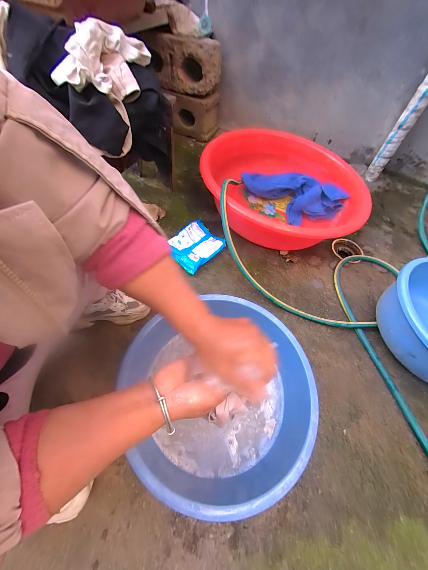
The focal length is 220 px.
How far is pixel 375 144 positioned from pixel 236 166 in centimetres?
52.1

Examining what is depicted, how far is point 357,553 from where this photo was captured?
39.1 cm

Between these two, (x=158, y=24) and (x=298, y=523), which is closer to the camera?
(x=298, y=523)

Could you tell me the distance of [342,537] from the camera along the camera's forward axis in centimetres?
40.2

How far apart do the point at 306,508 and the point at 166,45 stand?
4.085 feet

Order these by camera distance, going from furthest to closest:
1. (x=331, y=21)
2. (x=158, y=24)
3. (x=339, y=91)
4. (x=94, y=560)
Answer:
(x=339, y=91) > (x=158, y=24) > (x=331, y=21) > (x=94, y=560)

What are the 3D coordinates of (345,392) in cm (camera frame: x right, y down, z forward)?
(33.0, 27.0, 54.6)

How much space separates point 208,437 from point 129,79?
0.737 metres

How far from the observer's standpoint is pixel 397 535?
403mm

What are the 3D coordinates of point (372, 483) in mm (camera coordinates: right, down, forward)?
(325, 407, 446)

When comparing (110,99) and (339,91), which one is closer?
(110,99)

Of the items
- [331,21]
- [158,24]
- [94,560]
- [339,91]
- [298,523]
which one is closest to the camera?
[94,560]

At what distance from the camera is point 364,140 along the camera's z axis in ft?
2.708

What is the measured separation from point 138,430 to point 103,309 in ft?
1.192

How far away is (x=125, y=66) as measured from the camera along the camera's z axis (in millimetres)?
427

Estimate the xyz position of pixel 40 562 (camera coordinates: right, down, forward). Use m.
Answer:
(-0.283, 0.454, 0.356)

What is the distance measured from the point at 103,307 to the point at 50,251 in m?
0.395

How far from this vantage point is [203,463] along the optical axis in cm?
42.6

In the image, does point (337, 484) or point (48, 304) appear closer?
point (48, 304)

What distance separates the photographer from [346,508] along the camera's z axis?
0.425 m

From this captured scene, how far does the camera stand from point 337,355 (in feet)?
1.966

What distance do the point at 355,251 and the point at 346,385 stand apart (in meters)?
0.497

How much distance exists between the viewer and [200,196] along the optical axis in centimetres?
89.1
